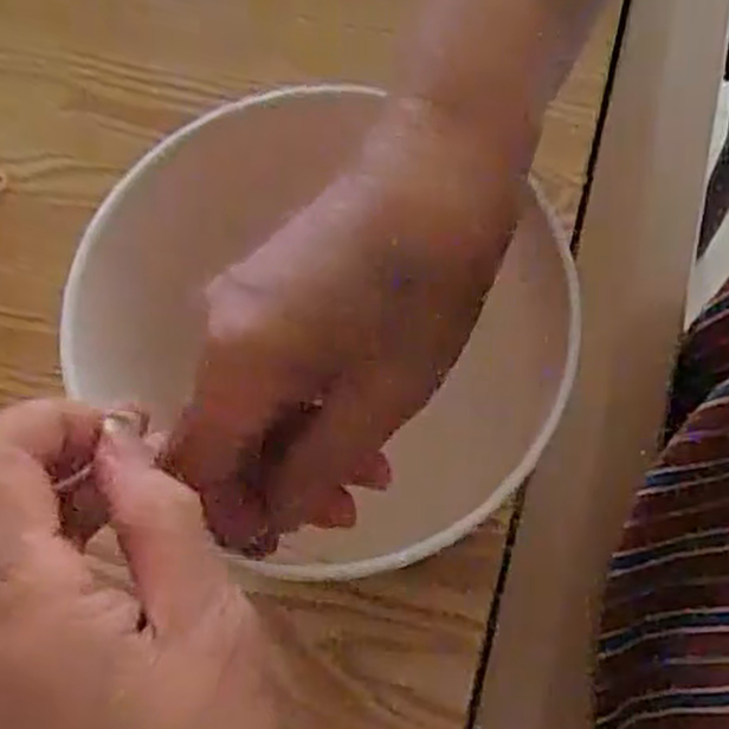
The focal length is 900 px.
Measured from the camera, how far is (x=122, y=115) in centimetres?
48.2

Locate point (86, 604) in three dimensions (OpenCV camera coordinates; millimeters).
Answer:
(-57, 51, 191)

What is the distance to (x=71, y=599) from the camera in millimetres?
190

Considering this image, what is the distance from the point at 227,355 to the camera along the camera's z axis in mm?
247

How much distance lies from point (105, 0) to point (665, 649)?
0.424 meters

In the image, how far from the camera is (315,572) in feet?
0.867

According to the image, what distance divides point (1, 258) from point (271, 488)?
0.256m

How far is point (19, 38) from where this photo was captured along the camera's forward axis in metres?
0.510

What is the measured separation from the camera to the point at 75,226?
464 mm

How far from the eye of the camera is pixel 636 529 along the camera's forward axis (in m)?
0.365

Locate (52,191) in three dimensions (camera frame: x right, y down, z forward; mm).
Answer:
(-151, -83, 473)

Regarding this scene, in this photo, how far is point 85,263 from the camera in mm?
308

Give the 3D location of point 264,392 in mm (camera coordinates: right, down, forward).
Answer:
(-26, 9, 251)

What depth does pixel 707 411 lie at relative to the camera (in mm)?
333
